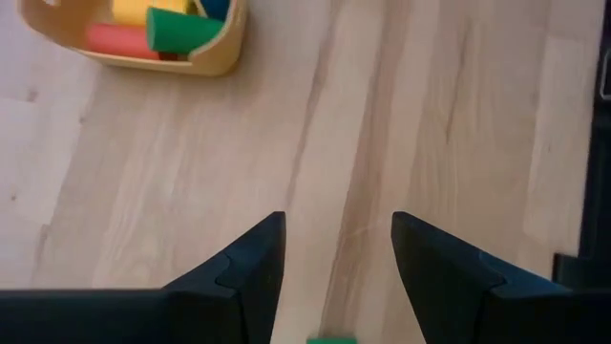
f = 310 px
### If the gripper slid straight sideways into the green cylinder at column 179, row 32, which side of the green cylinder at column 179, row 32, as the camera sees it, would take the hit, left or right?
Right.

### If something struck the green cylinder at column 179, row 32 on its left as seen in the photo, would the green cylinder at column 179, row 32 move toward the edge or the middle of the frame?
The middle.

